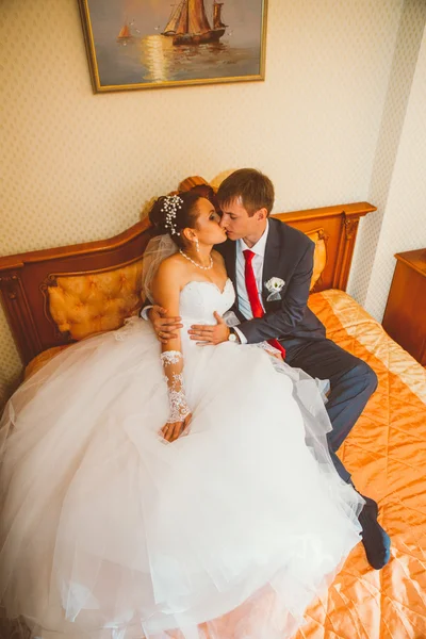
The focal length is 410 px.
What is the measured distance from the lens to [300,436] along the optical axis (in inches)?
68.1

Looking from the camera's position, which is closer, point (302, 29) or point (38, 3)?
point (38, 3)

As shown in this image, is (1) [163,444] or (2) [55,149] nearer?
(1) [163,444]

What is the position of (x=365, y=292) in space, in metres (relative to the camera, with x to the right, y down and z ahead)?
(1.24, -0.22, 3.35)

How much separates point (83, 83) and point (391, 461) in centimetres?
241

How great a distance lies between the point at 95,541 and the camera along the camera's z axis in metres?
1.38

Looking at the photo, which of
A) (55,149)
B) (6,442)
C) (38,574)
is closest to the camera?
(38,574)

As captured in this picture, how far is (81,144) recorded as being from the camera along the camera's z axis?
7.31 ft

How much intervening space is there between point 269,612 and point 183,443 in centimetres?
66

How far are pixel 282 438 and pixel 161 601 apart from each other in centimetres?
71

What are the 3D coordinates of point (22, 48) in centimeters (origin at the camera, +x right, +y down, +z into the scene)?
(-89, -127, 193)

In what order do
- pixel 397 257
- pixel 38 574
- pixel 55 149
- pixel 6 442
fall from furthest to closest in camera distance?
pixel 397 257 → pixel 55 149 → pixel 6 442 → pixel 38 574

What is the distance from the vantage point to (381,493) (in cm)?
186

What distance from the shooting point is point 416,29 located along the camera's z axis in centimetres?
245

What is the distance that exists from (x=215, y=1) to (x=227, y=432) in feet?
6.89

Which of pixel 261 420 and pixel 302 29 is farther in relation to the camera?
pixel 302 29

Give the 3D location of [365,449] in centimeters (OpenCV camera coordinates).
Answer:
(76, 65, 205)

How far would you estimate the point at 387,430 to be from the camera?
214 cm

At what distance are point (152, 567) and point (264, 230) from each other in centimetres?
165

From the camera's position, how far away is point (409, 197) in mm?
3000

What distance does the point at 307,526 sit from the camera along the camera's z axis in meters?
1.56

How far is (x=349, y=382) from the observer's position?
2.17 m

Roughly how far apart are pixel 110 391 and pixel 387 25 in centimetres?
267
